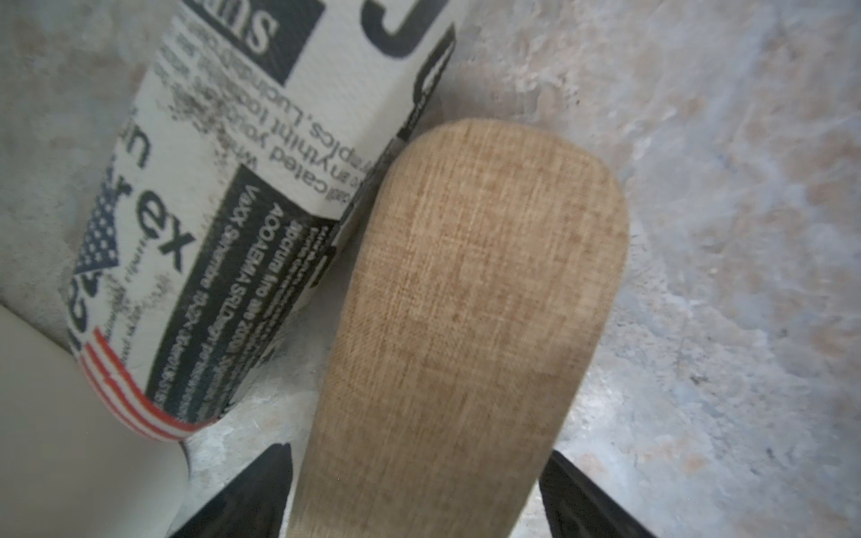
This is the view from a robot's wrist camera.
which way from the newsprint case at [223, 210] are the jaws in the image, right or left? right
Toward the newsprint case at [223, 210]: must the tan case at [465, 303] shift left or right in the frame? left
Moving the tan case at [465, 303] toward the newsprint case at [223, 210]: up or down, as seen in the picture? up
